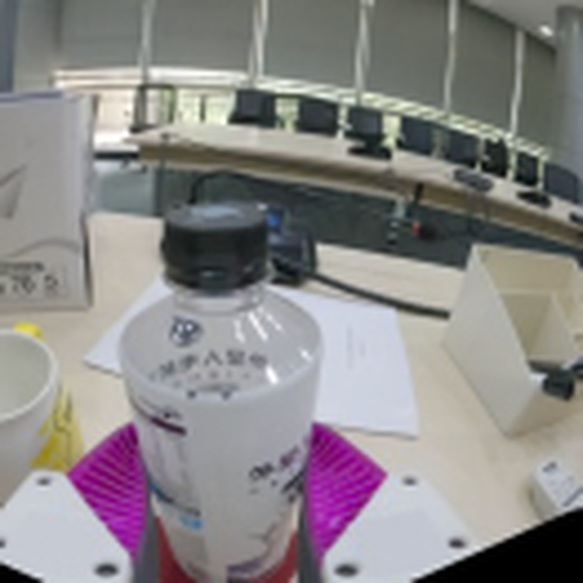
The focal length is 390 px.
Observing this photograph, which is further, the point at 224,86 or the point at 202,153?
the point at 224,86

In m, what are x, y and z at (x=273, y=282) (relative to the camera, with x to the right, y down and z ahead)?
(-0.022, -0.011, 0.493)

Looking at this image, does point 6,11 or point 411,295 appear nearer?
point 411,295

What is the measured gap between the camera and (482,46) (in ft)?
14.15

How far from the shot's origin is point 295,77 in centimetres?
436.1

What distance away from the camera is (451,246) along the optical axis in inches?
94.17

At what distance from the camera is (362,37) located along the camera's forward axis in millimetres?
4183

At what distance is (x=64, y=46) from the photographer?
141.90 inches

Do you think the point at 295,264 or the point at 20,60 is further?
the point at 20,60

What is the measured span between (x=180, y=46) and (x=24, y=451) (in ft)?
16.46

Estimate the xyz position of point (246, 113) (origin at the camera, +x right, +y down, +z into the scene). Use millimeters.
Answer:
(-461, -2037, 4114)

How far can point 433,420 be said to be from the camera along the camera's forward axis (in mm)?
319

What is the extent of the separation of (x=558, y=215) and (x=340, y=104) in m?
3.34

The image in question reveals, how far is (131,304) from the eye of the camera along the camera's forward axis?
397 mm

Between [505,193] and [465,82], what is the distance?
408.0 centimetres

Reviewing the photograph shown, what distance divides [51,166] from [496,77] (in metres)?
6.24

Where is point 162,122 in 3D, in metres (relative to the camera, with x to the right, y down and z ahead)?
(-1.470, -1.994, 4.083)

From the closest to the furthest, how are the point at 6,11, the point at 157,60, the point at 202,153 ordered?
the point at 202,153 < the point at 6,11 < the point at 157,60

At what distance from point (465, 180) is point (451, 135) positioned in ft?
11.54

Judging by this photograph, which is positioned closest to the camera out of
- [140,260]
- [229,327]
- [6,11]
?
[229,327]

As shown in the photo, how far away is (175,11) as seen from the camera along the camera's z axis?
3.70 m

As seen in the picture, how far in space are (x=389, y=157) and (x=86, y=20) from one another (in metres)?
4.46

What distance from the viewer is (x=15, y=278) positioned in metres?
0.32
